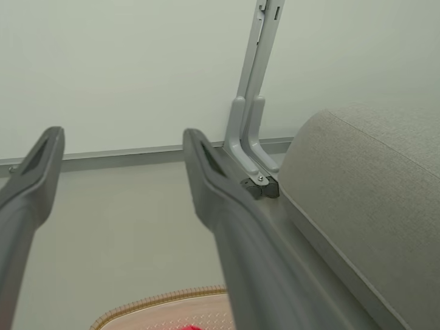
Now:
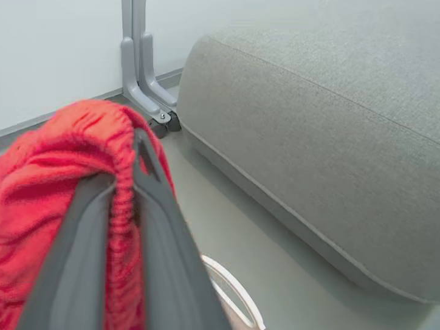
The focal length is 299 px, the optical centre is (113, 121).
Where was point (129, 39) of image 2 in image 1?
[241, 99]
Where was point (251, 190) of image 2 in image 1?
[348, 277]
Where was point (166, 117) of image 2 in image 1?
[264, 180]
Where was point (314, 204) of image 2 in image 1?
[420, 306]
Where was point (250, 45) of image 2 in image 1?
[374, 128]
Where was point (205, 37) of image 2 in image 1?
[325, 111]
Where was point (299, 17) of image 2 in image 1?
[433, 113]
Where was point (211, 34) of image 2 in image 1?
[332, 110]
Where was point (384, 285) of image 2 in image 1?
out of view
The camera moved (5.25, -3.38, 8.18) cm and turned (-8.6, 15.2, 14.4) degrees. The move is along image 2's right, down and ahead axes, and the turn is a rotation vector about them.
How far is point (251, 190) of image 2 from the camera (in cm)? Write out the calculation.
In image 1: (348, 277)
Lens distortion: too large to triangulate
Depth by eye ≈ 58.0 cm
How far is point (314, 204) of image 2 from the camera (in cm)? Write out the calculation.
In image 1: (420, 306)
Lens distortion: too large to triangulate
Depth by eye ≈ 45.7 cm
